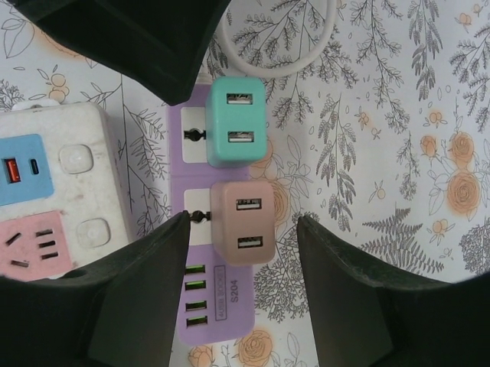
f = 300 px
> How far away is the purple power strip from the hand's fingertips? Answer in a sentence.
The distance from the fingertips to the purple power strip is 6.3 centimeters.
